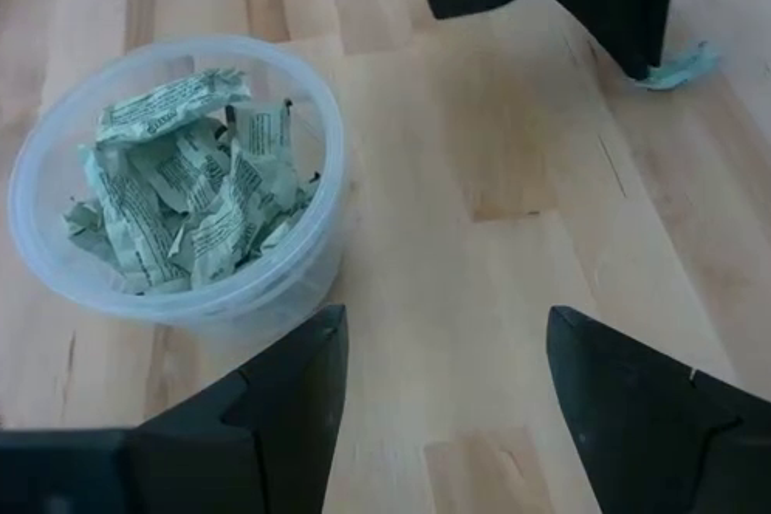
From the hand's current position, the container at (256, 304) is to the left.
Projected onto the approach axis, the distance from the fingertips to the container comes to 44 millimetres.
